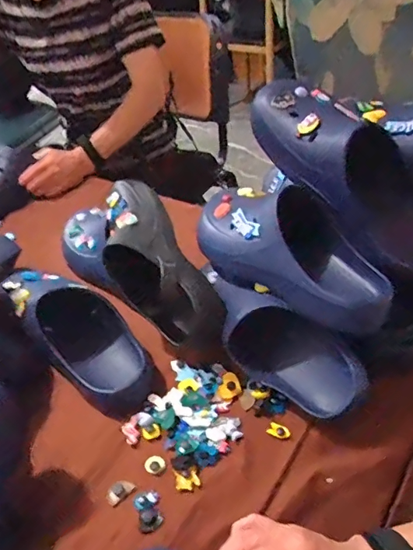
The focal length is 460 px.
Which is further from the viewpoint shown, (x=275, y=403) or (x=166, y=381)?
(x=166, y=381)

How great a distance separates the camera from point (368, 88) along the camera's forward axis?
0.696 m

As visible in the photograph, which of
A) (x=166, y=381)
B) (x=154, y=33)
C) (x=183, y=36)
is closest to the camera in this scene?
(x=166, y=381)

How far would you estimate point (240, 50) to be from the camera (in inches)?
95.35

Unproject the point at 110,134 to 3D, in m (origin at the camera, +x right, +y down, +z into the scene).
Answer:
(-0.207, -0.300, 1.064)

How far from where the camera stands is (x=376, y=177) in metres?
0.549

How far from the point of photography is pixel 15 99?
1.892 meters

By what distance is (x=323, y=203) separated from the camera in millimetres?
577

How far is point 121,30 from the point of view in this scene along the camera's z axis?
3.324 ft

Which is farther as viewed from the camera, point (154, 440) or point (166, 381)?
point (166, 381)

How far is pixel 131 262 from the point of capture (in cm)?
59.7

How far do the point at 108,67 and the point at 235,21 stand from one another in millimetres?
1541

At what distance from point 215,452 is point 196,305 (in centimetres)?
17.5

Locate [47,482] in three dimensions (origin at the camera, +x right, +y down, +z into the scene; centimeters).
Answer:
(-17.2, 22.7, 48.6)

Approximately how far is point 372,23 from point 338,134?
0.785 ft

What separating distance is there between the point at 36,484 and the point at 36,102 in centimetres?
171.6

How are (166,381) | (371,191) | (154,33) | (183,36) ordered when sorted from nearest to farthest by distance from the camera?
(371,191)
(166,381)
(154,33)
(183,36)

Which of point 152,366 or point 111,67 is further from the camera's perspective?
point 111,67

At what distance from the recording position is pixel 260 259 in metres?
0.546

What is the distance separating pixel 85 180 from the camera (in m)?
1.037

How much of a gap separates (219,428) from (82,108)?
2.972 feet

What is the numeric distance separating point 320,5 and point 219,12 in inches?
73.90

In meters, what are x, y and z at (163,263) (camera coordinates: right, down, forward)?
(-0.052, -0.011, 0.578)
